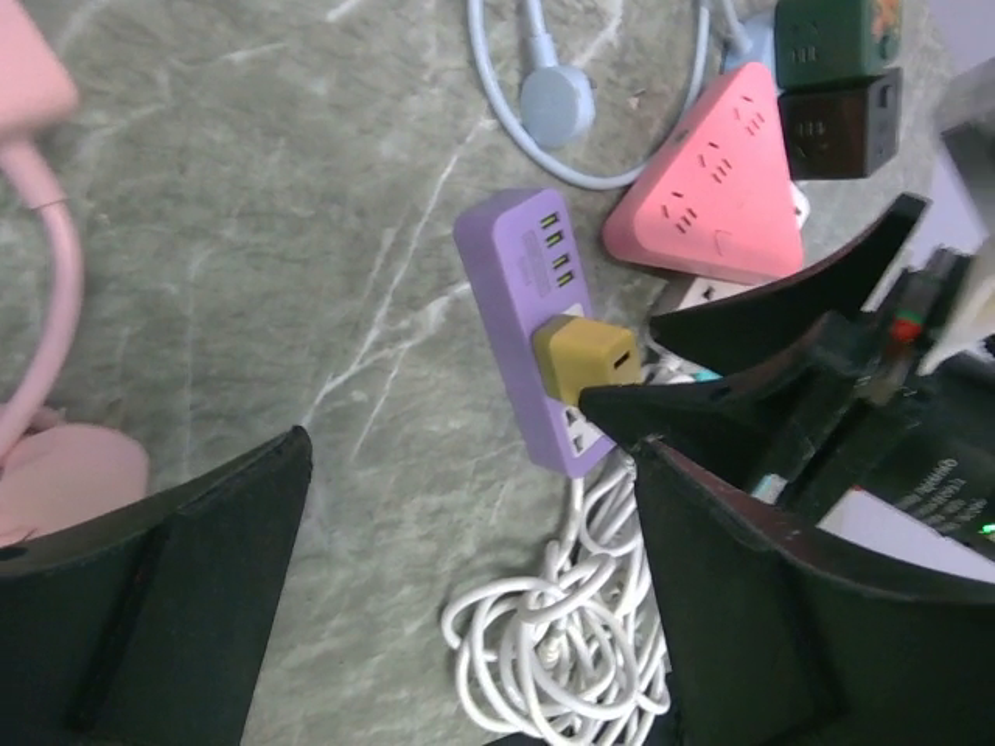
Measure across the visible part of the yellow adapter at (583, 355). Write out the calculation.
Physical size ≈ 4.8 cm
Endpoints: (540, 369), (634, 340)
Size in the image = √((634 − 540)² + (369 − 340)²) = 98 px
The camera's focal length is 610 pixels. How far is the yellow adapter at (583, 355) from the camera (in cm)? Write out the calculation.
Depth = focal length × physical size / size in the image = 610 × 4.8 / 98 = 29.9 cm
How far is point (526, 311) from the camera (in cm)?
29.6
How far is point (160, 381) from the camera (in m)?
0.223
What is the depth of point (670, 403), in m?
0.219
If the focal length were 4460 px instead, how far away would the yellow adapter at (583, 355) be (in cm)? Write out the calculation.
Depth = focal length × physical size / size in the image = 4460 × 4.8 / 98 = 218.4 cm
